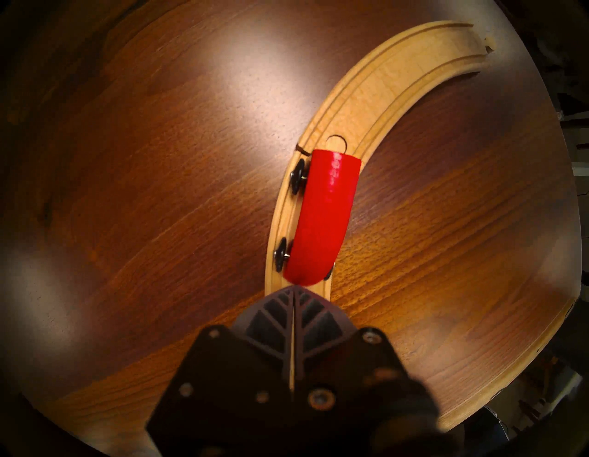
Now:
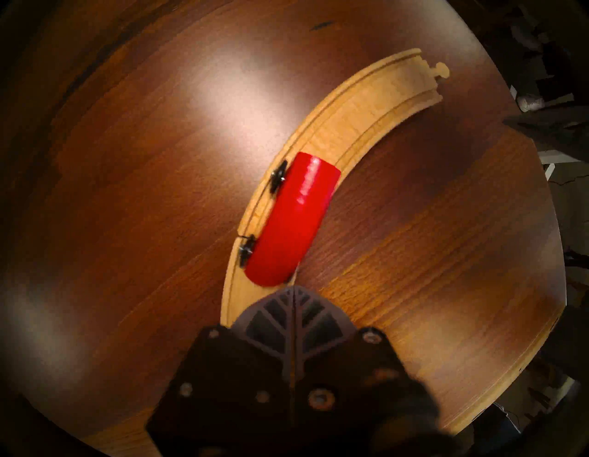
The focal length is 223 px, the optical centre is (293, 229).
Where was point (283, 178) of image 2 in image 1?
moved
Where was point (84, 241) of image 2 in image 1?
[120, 150]
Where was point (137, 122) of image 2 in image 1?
[197, 36]
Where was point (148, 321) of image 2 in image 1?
[180, 241]
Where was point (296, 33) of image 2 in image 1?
out of view
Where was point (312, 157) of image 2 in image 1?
moved
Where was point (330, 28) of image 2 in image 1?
out of view
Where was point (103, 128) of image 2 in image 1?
[160, 40]
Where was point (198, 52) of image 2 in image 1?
out of view
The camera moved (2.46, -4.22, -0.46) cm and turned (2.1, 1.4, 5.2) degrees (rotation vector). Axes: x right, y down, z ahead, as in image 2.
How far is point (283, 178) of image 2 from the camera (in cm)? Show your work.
Same point in image 1: it moved, so can't triangulate
Estimated depth ≈ 12.3 cm
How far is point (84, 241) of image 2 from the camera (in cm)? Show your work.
Same point in image 1: (120, 150)
Lens distortion: too large to triangulate
Estimated depth ≈ 12.7 cm
